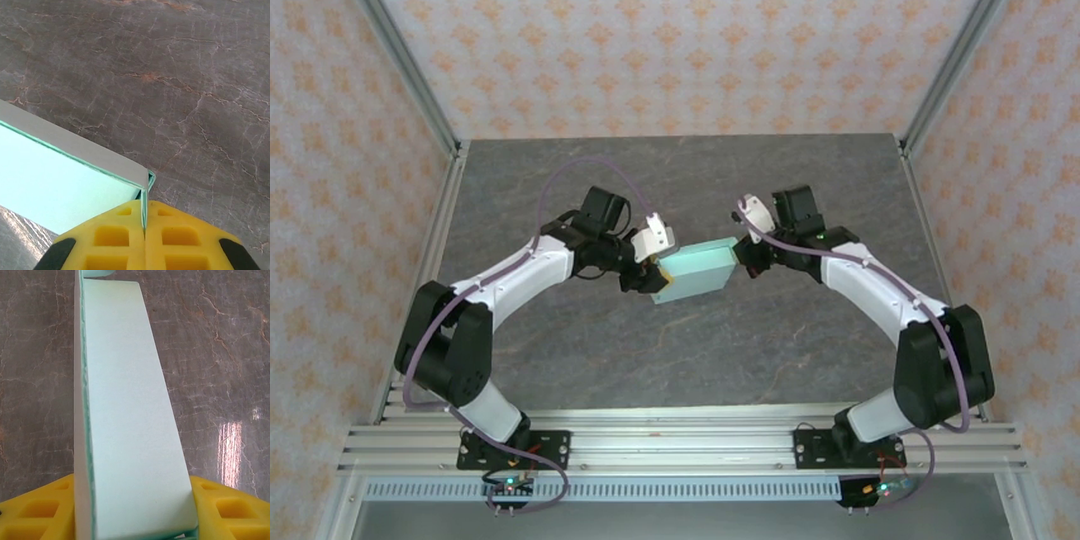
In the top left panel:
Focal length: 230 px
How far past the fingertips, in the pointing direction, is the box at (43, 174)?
0.009 metres.

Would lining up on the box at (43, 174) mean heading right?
no

